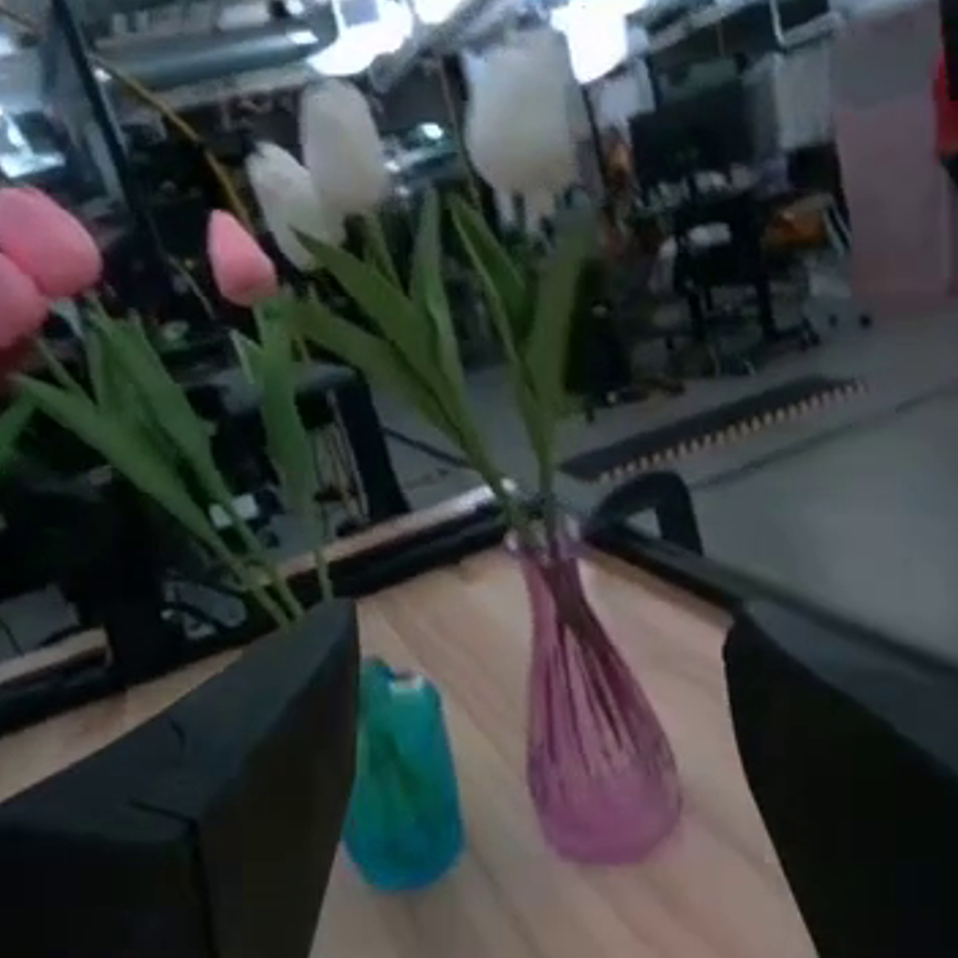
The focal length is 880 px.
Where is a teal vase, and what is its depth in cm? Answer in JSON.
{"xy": [401, 812], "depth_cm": 38.8}
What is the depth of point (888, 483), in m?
2.79
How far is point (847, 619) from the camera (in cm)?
47.4
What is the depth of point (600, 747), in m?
0.38
